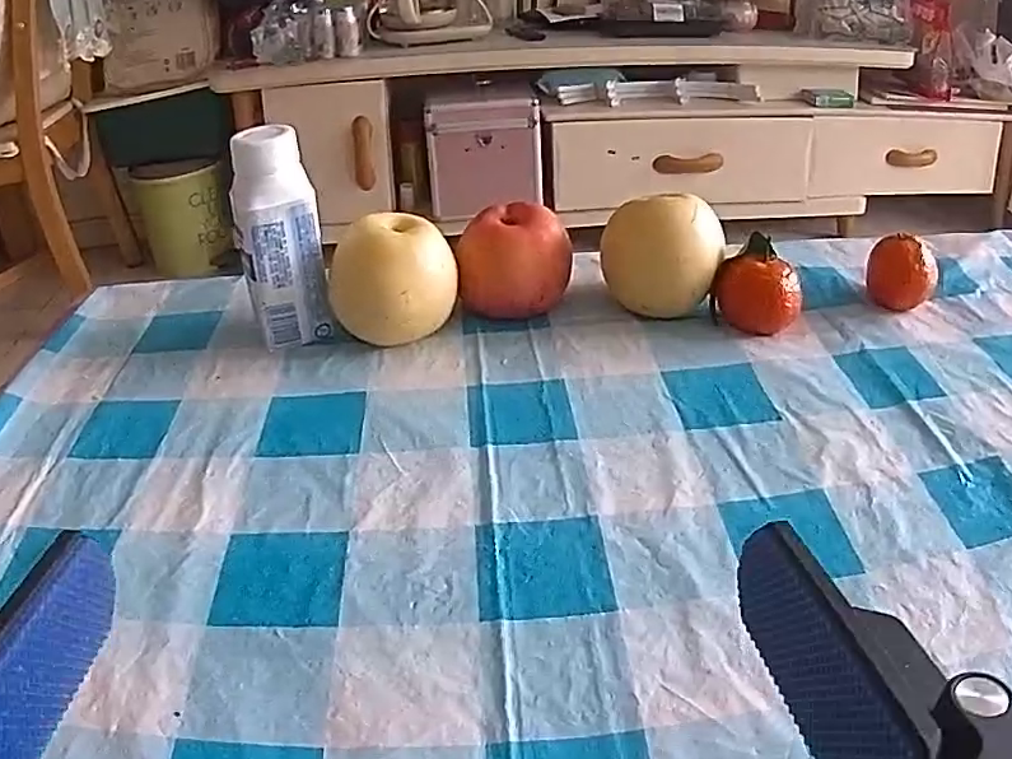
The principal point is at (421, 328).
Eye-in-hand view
Q1. From the gripper camera's point of view, where exactly is the white plastic bottle? Please answer with x, y, z in centimetres using the axes x right, y down, z forward.
A1. (-8.9, -4.7, 45.3)

